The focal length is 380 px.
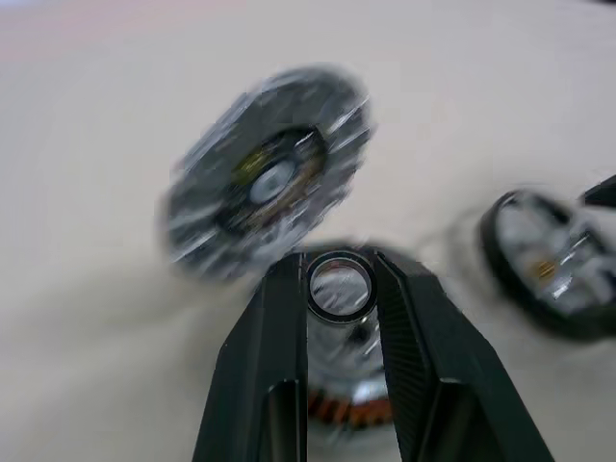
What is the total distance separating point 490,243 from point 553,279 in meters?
0.038

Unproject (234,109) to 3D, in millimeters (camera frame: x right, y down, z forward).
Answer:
(-20, -34, 106)

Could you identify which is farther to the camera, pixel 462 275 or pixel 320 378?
pixel 462 275

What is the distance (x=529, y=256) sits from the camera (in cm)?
20.3

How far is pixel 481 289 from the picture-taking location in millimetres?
201

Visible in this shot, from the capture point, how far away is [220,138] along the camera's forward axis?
107 millimetres

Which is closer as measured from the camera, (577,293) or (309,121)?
(309,121)

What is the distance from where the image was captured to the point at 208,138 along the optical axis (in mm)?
106

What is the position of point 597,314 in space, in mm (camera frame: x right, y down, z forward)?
(136, 39, 175)

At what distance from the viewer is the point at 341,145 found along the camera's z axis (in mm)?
154

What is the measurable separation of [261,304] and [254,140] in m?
0.064

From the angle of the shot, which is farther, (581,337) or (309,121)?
(581,337)

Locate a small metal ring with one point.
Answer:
[340, 287]

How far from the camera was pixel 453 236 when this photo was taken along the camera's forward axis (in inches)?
8.84

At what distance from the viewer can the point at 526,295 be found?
176 millimetres

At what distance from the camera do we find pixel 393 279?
0.079 metres

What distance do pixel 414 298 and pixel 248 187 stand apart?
0.270 ft

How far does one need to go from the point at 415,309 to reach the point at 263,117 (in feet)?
0.242
